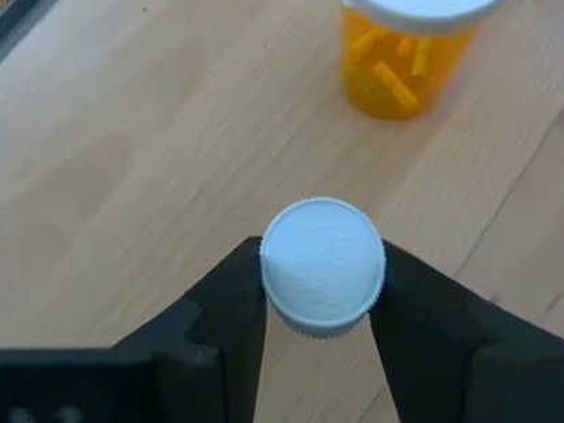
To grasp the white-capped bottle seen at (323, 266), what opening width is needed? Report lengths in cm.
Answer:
About 2.6 cm.
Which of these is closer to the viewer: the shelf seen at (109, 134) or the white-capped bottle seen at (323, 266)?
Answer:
The white-capped bottle.
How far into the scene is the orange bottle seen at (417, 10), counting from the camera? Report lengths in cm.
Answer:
About 9.5 cm.
